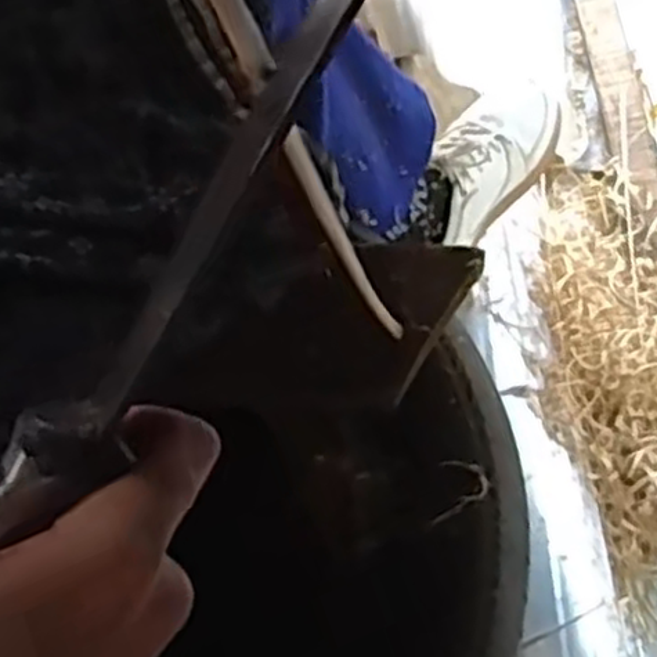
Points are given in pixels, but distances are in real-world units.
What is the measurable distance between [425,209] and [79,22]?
0.46 m

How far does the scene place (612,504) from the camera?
92.4 cm

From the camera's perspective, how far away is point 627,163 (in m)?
1.03

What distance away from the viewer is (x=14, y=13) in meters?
0.43

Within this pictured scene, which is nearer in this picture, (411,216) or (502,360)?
(411,216)

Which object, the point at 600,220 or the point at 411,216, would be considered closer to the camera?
the point at 411,216

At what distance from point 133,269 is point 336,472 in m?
0.30

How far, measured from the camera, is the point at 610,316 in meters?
0.98

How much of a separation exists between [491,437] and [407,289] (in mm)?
124

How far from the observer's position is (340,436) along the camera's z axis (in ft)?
2.24

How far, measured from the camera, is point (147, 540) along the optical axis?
0.807 feet

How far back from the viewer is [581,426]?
0.91 m

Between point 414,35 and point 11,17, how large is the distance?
0.59 metres

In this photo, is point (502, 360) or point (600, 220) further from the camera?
point (600, 220)

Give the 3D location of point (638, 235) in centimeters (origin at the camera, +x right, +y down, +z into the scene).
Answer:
(35.2, -10.5, 102.1)

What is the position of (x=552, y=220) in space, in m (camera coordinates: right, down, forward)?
(0.254, -0.123, 1.029)

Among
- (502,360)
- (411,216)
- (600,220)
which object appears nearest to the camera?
(411,216)

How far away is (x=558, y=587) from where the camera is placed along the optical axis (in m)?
0.86

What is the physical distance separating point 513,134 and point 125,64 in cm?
55.3

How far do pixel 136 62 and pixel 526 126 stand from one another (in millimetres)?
558

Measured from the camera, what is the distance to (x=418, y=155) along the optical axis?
2.663 ft

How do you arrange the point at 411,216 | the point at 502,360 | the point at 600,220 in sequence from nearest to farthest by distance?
the point at 411,216 < the point at 502,360 < the point at 600,220

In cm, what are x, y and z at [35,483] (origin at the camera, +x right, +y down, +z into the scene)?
(-7.3, 3.9, 25.3)
